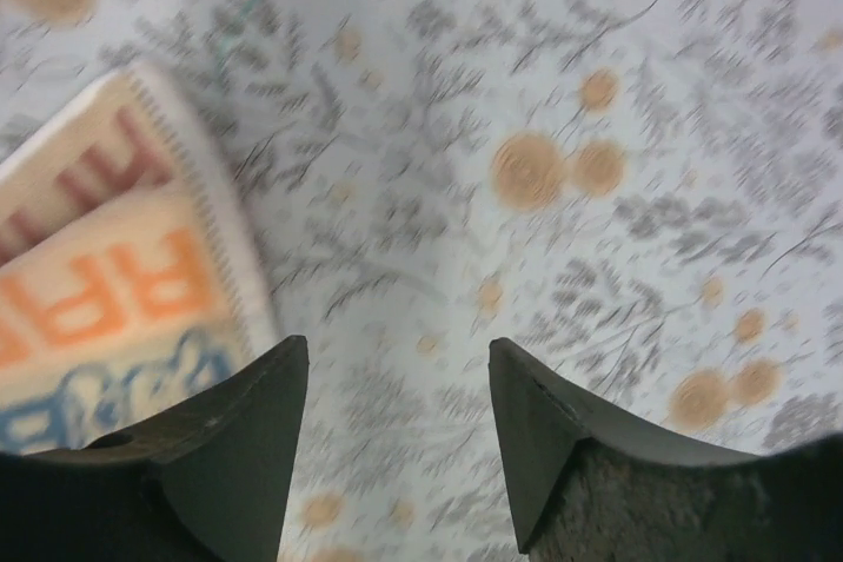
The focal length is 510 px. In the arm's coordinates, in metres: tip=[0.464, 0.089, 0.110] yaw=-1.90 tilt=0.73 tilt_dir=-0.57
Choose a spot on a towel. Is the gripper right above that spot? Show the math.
Towel: at (73, 291)
Going straight down, the gripper lands at: (355, 281)
Gap right in the picture: about -0.125 m
Gap up in the picture: about 0.002 m
Picture right, in the arm's axes = (cos(yaw), sin(yaw)) = (cos(-1.90), sin(-1.90)) = (-0.323, -0.946)
Picture up, in the arm's axes = (-sin(yaw), cos(yaw)) = (0.946, -0.323)
Move = gap right * picture right + gap up * picture up = -0.125 * (-0.323, -0.946) + 0.002 * (0.946, -0.323) = (0.042, 0.118) m
Goal = tip + move = (0.464, 0.089) + (0.042, 0.118) = (0.506, 0.207) m
Length of the move = sqrt(0.042^2 + 0.118^2) = 0.125 m
Lined up (within 0.02 m)? 0.125 >= 0.02, so no
